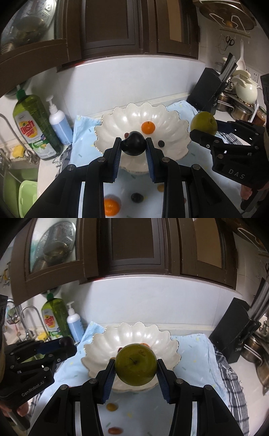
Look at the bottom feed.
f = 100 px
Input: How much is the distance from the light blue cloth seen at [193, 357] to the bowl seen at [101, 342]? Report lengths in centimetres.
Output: 33.3 cm
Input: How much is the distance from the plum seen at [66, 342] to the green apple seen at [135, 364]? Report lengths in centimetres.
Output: 11.4 cm
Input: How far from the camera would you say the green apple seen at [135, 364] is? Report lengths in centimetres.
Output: 9.5 cm
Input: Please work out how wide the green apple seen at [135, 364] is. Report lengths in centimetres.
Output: 4.4 cm
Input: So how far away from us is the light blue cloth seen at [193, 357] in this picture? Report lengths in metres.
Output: 0.317 m
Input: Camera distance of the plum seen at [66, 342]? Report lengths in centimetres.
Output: 13.3 cm
